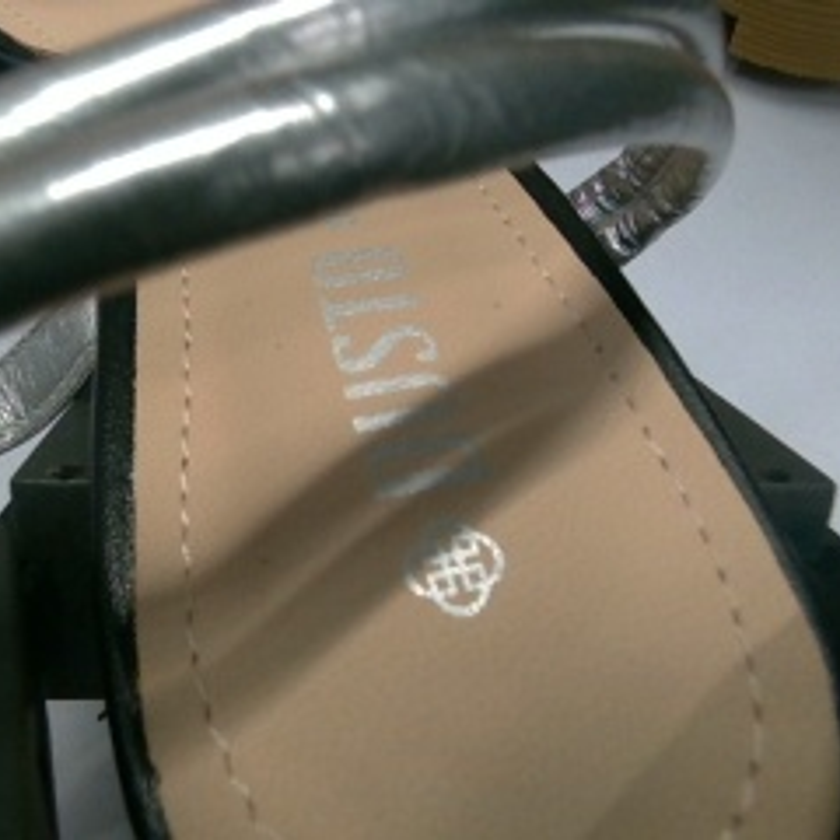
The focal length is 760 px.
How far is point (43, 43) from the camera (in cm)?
12.2
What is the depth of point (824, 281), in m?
0.14
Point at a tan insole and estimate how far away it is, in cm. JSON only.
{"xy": [477, 638], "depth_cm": 4.9}
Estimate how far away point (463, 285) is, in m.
0.06
